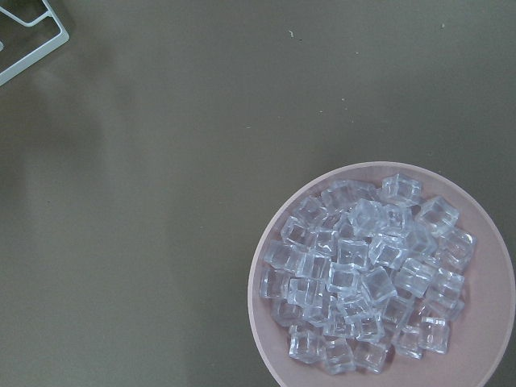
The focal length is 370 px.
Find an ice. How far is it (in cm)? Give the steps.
Location: (438, 215)
Opposite edges: (423, 203), (451, 228)
Size in pixels = sqrt((451 - 423)^2 + (228 - 203)^2) = 38 px
True size: about 2.9 cm
Depth = focal length * true size / size in pixels = 370 * 2.9 / 38 = 28.2 cm
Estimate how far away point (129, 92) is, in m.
0.377
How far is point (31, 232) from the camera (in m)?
0.373
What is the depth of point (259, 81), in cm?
37.8
